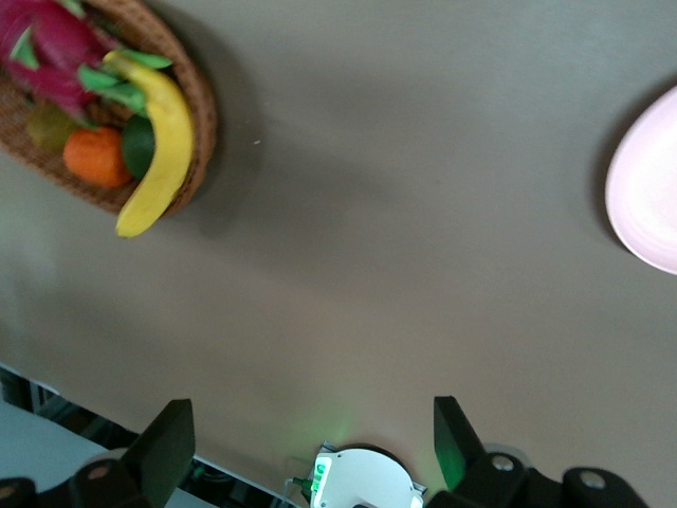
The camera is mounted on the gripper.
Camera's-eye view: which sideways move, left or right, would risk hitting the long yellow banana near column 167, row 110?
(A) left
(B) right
A
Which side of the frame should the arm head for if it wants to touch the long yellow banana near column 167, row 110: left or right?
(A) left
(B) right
A
